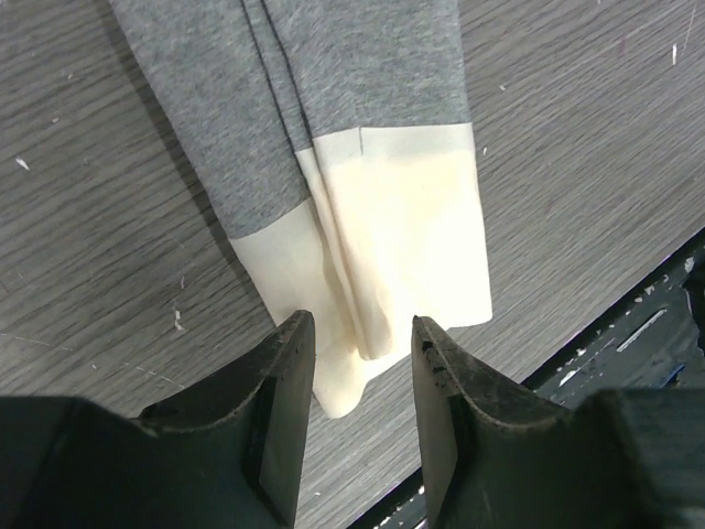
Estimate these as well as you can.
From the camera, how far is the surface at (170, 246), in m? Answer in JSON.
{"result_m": 0.140}
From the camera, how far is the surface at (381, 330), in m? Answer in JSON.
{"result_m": 0.159}
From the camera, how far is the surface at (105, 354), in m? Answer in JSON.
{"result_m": 0.140}
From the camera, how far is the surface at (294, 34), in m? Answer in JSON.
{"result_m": 0.130}
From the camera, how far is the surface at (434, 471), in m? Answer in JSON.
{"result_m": 0.095}
